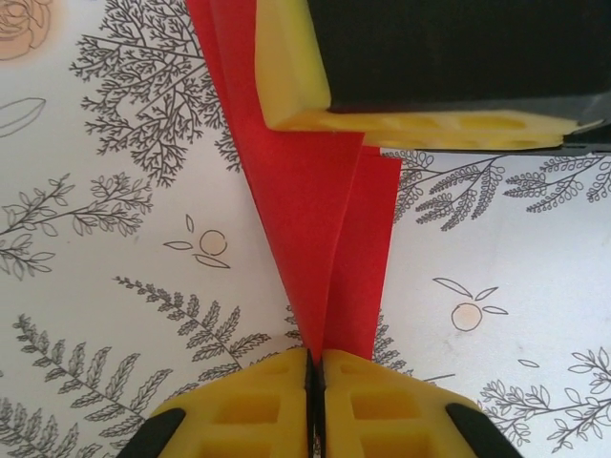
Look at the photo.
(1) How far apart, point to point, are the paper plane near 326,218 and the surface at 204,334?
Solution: 4.6 cm
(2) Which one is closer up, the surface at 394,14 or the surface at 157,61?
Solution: The surface at 394,14
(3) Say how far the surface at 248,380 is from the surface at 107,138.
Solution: 7.8 cm
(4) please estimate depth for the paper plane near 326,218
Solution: 10.0 cm
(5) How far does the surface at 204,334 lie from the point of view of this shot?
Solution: 10.1 cm
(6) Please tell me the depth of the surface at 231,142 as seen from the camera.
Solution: 10.6 cm
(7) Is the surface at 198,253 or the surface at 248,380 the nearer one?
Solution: The surface at 248,380
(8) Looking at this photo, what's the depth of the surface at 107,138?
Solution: 10.5 cm
